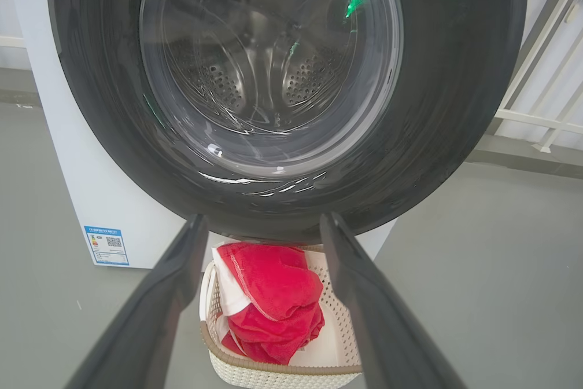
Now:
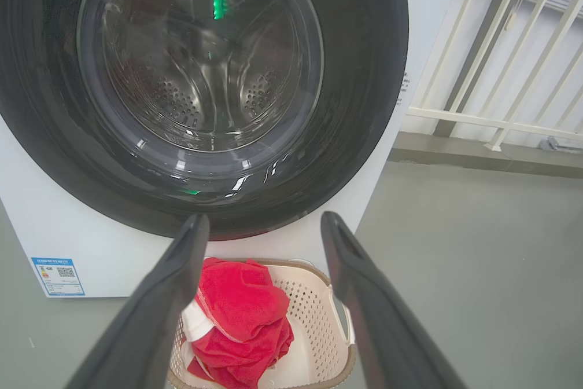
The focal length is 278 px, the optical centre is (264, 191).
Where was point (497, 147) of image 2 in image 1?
[546, 149]
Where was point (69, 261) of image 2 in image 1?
[118, 231]
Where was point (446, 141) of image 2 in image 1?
[490, 139]
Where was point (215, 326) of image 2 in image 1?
[252, 302]
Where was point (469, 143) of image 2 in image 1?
[516, 142]
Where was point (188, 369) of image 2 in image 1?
[222, 342]
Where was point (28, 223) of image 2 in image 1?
[84, 194]
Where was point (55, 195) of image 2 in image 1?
[111, 168]
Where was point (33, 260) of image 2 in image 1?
[86, 228]
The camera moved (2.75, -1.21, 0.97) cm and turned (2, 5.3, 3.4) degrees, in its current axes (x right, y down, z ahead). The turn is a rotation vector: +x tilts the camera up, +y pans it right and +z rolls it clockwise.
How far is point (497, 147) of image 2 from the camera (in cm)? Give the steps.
Same point in image 1: (546, 149)
Lens distortion: too large to triangulate
Depth ≈ 145.0 cm
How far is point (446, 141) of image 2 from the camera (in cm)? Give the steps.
Same point in image 1: (490, 139)
Lens distortion: too large to triangulate
Depth ≈ 150.4 cm
